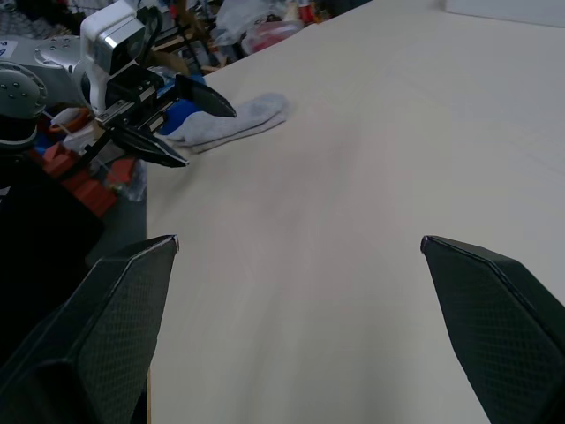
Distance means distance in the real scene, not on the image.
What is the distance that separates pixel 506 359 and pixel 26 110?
0.42 metres

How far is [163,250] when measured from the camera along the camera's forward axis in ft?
0.31

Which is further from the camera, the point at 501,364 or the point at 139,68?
the point at 139,68

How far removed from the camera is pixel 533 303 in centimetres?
6.2

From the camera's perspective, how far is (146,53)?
1.076ft

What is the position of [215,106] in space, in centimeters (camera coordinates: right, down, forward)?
(-7.1, -10.9, 36.7)

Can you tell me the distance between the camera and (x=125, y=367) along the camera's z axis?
68 mm

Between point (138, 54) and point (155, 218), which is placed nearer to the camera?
point (138, 54)

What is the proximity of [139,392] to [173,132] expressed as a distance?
541 mm

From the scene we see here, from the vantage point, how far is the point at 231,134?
0.51 meters

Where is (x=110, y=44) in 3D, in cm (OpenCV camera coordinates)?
(-13.4, -12.8, 26.5)

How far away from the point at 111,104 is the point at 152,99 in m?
0.04

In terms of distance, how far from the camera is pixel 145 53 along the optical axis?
0.32 metres

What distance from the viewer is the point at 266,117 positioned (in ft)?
1.67

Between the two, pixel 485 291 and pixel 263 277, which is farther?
pixel 263 277

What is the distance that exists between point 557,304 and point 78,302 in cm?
8.8

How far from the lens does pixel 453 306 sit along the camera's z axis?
3.46 inches
